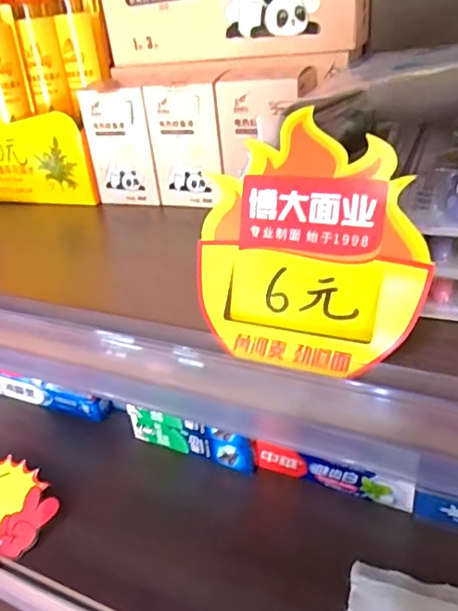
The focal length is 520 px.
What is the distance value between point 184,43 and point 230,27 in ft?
0.158

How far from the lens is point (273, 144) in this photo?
271mm

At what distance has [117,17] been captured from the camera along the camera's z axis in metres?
0.469

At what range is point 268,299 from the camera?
0.925ft

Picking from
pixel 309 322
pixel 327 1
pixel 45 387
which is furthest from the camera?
pixel 45 387

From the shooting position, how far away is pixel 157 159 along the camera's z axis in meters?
0.462

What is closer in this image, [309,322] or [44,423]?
[309,322]

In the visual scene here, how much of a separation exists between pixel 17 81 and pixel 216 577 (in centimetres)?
64.4

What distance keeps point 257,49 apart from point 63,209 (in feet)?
0.779

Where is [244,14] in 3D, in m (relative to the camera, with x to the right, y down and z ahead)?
(0.013, -0.243, 0.429)

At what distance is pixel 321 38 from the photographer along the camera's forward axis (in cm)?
41.5

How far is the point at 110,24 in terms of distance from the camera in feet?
1.564

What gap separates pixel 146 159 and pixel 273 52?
142 millimetres

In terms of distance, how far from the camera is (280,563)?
719mm

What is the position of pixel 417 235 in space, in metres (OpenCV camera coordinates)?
(0.089, -0.033, 0.247)

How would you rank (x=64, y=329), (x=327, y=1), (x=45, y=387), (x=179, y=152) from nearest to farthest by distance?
(x=64, y=329), (x=327, y=1), (x=179, y=152), (x=45, y=387)

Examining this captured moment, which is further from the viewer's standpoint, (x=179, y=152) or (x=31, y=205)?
(x=31, y=205)

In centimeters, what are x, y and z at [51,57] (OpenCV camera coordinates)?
(-17.2, -24.0, 49.2)

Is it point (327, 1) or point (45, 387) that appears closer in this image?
point (327, 1)

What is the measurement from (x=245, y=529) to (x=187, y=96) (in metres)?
0.571

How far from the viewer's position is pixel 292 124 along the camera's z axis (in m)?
0.260

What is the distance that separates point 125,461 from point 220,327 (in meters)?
0.563

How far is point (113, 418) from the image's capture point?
2.604 ft
